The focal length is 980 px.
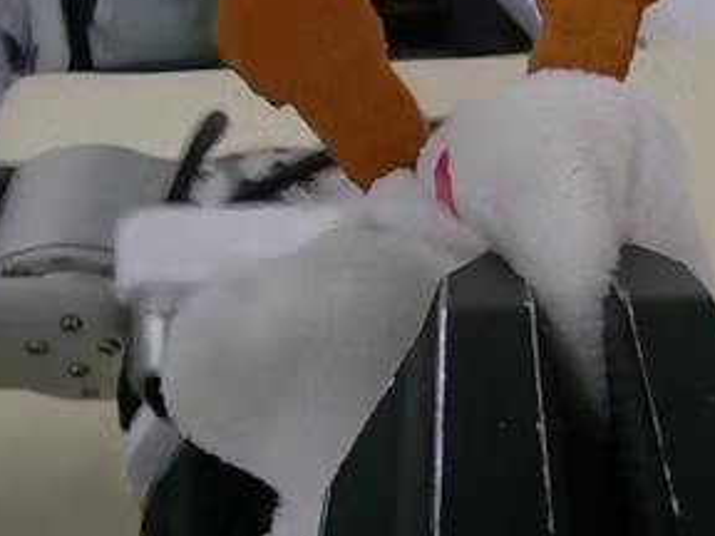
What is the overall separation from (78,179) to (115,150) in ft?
0.052

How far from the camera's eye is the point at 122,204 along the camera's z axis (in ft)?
0.857

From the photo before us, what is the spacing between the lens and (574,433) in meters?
0.072

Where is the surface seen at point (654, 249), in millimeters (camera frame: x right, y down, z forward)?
(27, -2, 88)

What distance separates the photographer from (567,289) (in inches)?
3.05

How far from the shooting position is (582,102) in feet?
0.309

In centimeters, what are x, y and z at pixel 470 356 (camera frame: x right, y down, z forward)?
(0.8, 0.6, 6.9)

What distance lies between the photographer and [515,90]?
102mm

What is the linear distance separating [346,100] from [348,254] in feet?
0.103

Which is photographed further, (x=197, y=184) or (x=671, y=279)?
(x=197, y=184)

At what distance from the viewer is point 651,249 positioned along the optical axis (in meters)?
0.088

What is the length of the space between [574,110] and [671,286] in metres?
0.026

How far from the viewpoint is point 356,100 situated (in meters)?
0.131

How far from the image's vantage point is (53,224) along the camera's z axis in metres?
0.254

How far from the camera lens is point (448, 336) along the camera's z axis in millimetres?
72

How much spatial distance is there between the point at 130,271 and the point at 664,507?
157mm

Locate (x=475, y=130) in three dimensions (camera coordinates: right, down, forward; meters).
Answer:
(0.013, -0.015, 0.102)

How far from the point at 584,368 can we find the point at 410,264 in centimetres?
3.0
